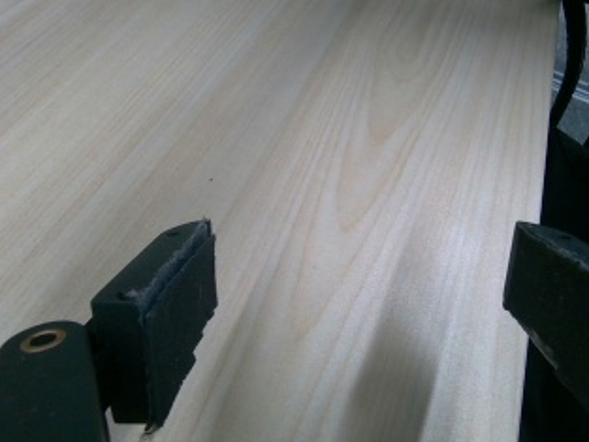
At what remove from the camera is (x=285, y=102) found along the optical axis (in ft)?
0.539

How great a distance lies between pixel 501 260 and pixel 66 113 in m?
0.163

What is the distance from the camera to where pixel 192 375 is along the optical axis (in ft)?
0.371

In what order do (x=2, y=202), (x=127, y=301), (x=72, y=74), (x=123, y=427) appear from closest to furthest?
(x=127, y=301) → (x=123, y=427) → (x=2, y=202) → (x=72, y=74)

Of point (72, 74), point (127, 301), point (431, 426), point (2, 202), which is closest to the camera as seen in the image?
point (127, 301)

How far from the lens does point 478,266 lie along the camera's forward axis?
0.447ft

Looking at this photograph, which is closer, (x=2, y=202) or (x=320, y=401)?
(x=320, y=401)

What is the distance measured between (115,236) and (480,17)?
0.670ft

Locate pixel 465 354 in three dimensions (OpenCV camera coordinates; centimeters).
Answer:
(5.3, 4.1, 12.1)

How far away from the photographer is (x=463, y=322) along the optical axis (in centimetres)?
12.6

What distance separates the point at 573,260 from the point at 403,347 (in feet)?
0.202

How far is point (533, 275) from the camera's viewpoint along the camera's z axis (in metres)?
0.081

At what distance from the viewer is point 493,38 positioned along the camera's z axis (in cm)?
19.9

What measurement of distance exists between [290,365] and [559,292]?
72mm

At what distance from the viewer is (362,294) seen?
0.420 ft

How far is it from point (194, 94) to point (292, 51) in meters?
0.049

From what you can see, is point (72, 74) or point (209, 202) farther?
point (72, 74)

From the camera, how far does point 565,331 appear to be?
0.072 metres

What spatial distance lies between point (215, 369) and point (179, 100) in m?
0.101

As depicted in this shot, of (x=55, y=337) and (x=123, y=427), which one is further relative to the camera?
(x=123, y=427)

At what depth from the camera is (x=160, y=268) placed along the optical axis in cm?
7.5

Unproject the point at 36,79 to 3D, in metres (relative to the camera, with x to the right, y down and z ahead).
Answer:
(-0.096, -0.053, 0.159)

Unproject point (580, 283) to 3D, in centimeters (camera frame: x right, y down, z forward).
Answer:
(5.1, 1.1, 6.9)
